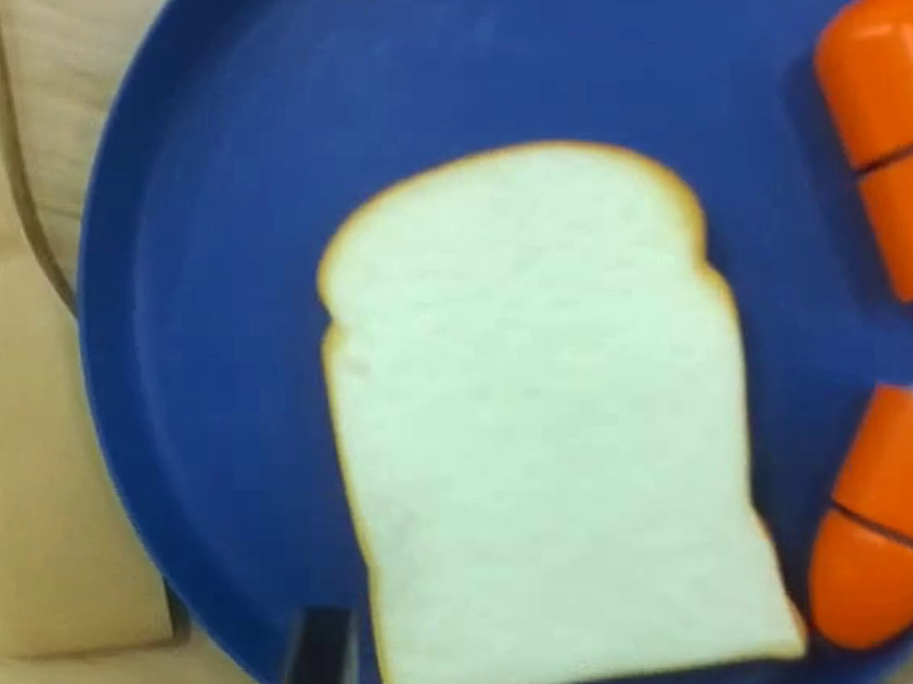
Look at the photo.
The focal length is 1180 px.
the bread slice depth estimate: 28.8 centimeters
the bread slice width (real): 10.2 centimeters
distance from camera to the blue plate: 29.7 centimeters
